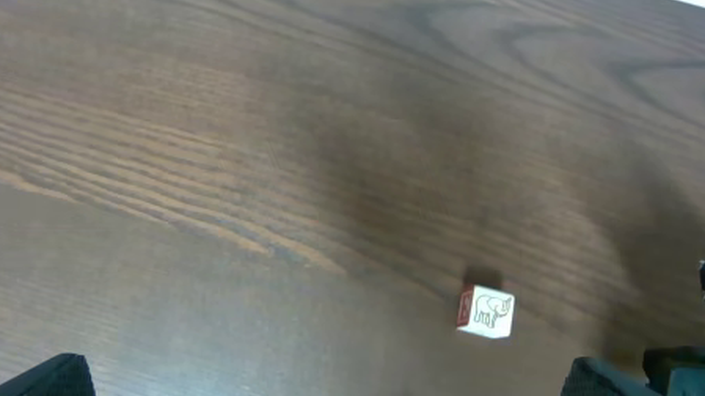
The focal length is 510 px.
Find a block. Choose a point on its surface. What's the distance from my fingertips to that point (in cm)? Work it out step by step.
Where the fingertips would meet: pixel (316, 382), depth: about 9.5 cm
Block: pixel (484, 304), depth: about 36.3 cm
Forward = object depth - fingertip depth = 36.3 - 9.5 = 26.8 cm
Right of the fingertips: about 11.6 cm
Down from the fingertips: about 3.9 cm
Straight-line distance = sqrt(forward^2 + right^2 + down^2) = sqrt(26.8^2 + 11.6^2 + 3.9^2) = 29.5 cm
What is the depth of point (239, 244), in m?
0.391
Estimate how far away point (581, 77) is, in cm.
46.4
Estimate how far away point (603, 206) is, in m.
0.426
